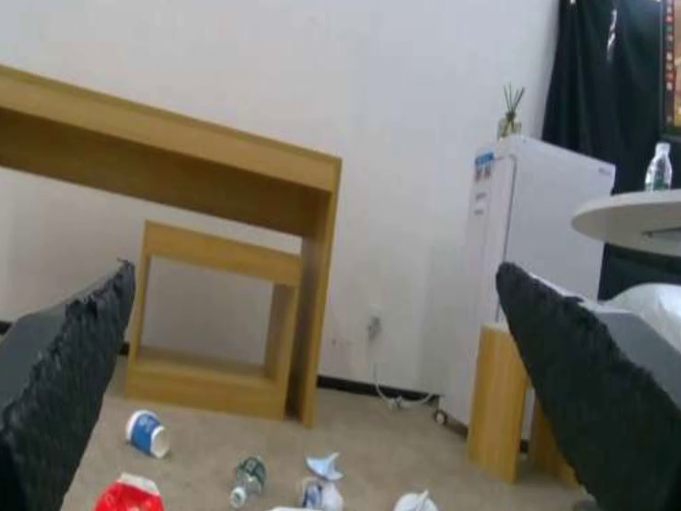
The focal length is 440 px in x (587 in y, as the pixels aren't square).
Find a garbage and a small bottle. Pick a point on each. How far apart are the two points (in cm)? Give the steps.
Garbage: pixel (145, 431), depth ≈ 121.2 cm
Small bottle: pixel (252, 470), depth ≈ 112.9 cm
Difference across the image ≈ 30.4 cm
Depth difference = 121.2 - 112.9 = 8.3 cm
Distance = sqrt(difference across the image^2 + depth difference^2) = sqrt(30.4^2 + 8.3^2) = 31.5 cm
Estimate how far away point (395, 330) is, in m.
2.50
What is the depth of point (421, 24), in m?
2.51
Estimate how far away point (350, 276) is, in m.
2.44
